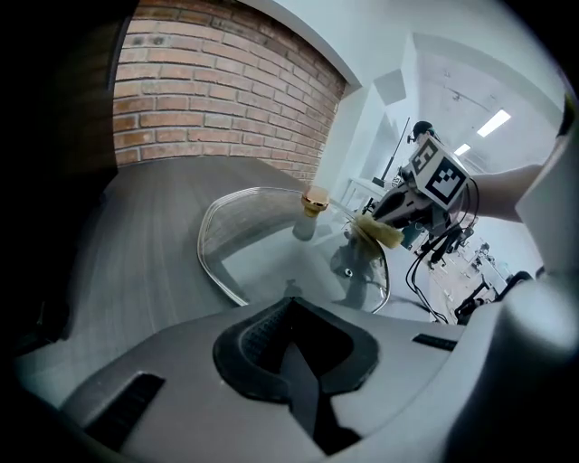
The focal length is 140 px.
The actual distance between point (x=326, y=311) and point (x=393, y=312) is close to 13 centimeters.
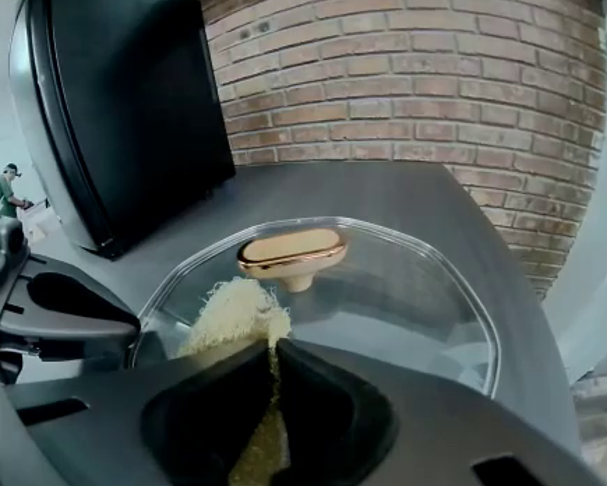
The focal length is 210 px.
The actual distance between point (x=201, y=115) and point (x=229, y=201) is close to 21 centimeters.
